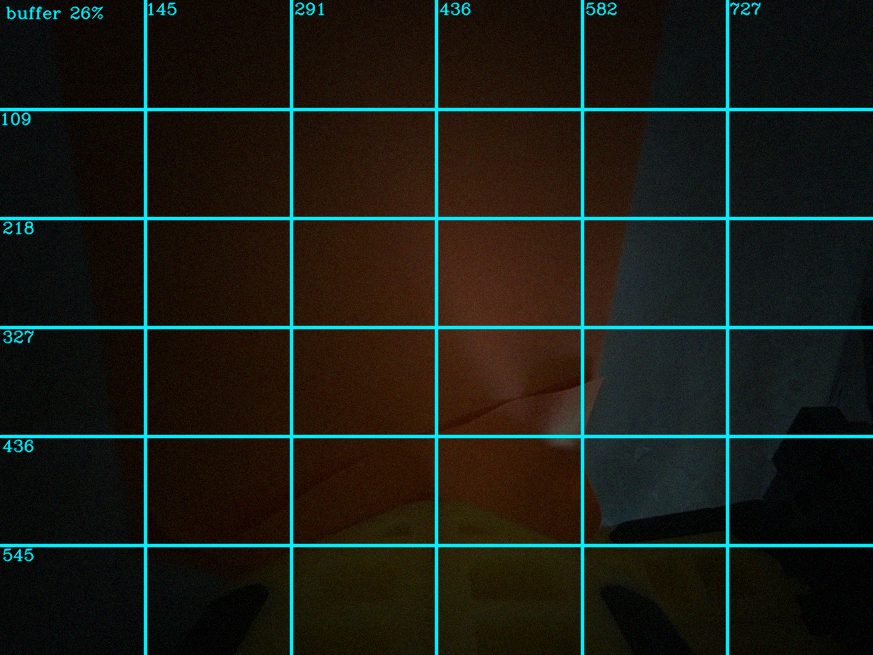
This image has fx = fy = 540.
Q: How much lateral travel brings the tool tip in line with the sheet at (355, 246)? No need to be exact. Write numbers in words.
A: left by one centimetre
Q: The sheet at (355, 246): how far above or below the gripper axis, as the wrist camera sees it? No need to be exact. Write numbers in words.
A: up by five centimetres
